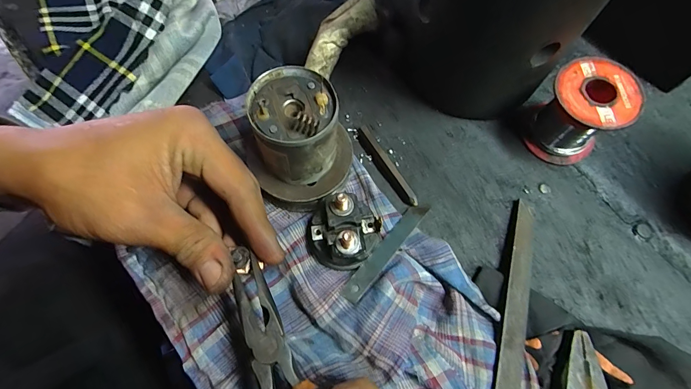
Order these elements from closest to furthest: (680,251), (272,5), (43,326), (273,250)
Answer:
(273,250) → (680,251) → (272,5) → (43,326)

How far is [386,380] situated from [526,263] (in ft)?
0.381

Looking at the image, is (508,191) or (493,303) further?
(508,191)

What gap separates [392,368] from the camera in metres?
0.188

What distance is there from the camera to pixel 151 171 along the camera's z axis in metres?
0.179

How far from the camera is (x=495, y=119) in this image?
0.277m

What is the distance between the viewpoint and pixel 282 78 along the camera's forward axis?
20.5 centimetres

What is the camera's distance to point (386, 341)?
0.193 meters

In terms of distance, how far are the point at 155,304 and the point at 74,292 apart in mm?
267

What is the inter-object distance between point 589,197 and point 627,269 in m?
0.053

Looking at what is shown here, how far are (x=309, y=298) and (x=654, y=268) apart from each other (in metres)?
0.231

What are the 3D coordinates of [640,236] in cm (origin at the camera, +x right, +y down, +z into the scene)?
(20.5, 2.9, 24.4)

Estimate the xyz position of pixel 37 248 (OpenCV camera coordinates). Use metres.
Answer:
(-0.375, 0.066, 0.427)

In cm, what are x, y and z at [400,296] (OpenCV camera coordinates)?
(3.2, 6.0, 20.7)

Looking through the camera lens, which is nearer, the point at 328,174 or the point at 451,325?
the point at 451,325

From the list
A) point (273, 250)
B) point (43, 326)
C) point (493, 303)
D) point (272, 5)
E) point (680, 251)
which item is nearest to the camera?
point (273, 250)

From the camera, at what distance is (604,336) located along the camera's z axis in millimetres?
209

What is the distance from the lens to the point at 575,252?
0.779 ft

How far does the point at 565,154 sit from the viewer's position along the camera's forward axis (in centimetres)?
26.1

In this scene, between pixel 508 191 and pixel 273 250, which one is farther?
pixel 508 191

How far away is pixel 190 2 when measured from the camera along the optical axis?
0.285m

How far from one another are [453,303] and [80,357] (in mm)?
383

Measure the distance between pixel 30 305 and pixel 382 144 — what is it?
0.413m
